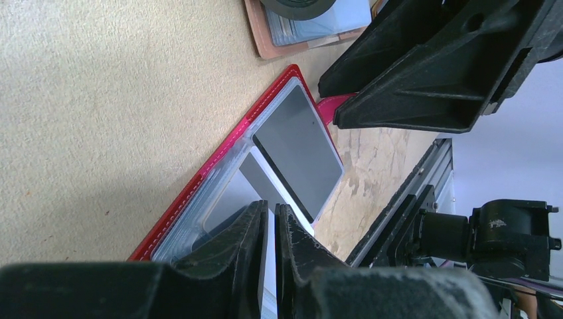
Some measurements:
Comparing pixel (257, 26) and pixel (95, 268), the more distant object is pixel (257, 26).
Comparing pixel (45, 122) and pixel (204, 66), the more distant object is pixel (204, 66).
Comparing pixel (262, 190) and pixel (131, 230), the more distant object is pixel (262, 190).
